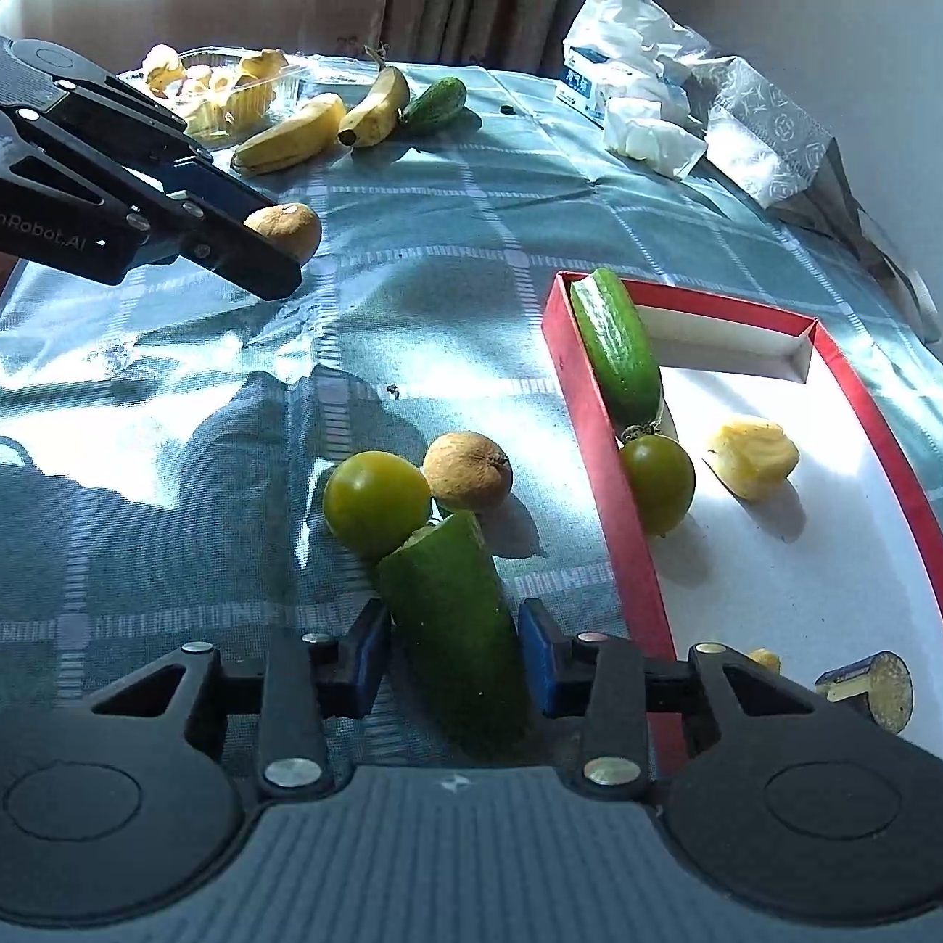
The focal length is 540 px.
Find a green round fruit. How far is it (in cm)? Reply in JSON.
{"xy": [661, 476], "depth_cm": 18.3}
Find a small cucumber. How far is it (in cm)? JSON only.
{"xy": [625, 368], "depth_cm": 21.4}
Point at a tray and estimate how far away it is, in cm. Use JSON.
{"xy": [835, 571], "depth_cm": 20.9}
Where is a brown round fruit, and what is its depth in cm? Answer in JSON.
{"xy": [468, 473], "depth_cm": 18.1}
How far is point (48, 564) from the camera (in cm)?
15.4
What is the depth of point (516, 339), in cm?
25.5
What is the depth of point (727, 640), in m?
0.184
